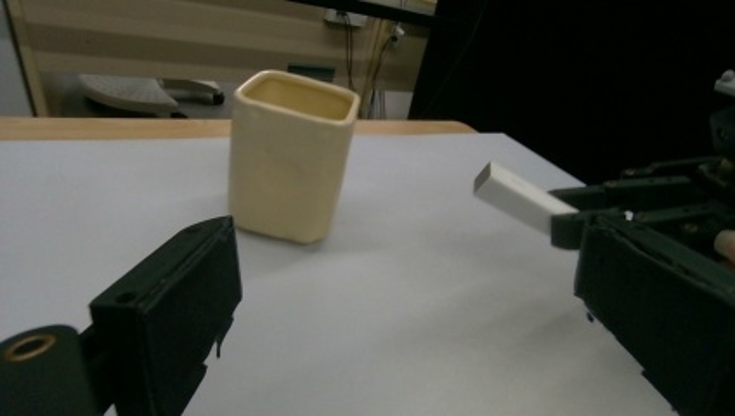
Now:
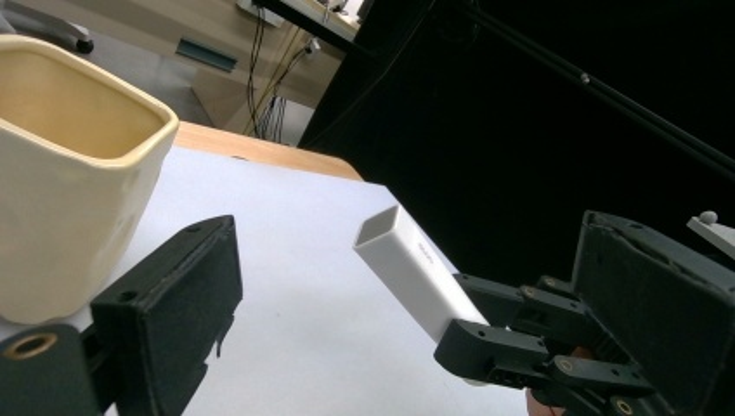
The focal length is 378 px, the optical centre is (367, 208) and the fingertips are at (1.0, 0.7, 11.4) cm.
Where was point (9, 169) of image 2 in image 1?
[295, 137]
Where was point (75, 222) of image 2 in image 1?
[328, 166]
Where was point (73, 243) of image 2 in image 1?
[327, 182]
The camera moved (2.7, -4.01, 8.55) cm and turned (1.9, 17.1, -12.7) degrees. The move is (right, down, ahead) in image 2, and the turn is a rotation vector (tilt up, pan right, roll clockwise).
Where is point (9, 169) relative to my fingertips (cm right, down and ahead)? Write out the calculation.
Same point in image 1: (295, 137)
Lens distortion: small
Corrected for the turn = (295, 137) rotated by (-1.9, -17.1, 12.7) degrees = (188, 115)
Shift in x = 188 - 9 = 179 px
Pixels from centre = 188 - 367 = -179 px
Depth = (focal length × move right - pixels from centre × move ahead) / shift = (378 × 2.7 - (-179) × 8.55) / 179 = (1020.6 - (-1530.45)) / 179 = 2551.05 / 179 = 14.3 cm
Right of the camera ≈ -13.7 cm
Down from the camera ≈ -1.5 cm
From the fingertips = (right, down, depth) - fingertips = (-13.7, -1.5, 14.3) - (1.0, 0.7, 11.4) = (-14.7, -2.2, 2.9) cm
Between the fingers? no
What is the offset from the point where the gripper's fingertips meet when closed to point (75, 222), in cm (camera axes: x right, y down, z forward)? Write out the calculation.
Same point in image 1: (328, 166)
Lens distortion: small
Corrected for the turn = (328, 166) rotated by (-1.9, -17.1, 12.7) degrees = (218, 155)
Shift in x = 218 - 75 = 143 px
Pixels from centre = 218 - 367 = -149 px
Depth = (focal length × move right - pixels from centre × move ahead) / shift = (378 × 2.7 - (-149) × 8.55) / 143 = (1020.6 - (-1273.95)) / 143 = 2294.55 / 143 = 16.0 cm
Right of the camera = (x - centre x) × depth / focal length = (75 - 367) × 16.0 / 378 = -12.4 cm
Down from the camera = (y - centre y) × depth / focal length = (222 - 208) × 16.0 / 378 = 0.6 cm
From the fingertips = (right, down, depth) - fingertips = (-12.4, 0.6, 16.0) - (1.0, 0.7, 11.4) = (-13.4, -0.1, 4.6) cm
Between the fingers? no
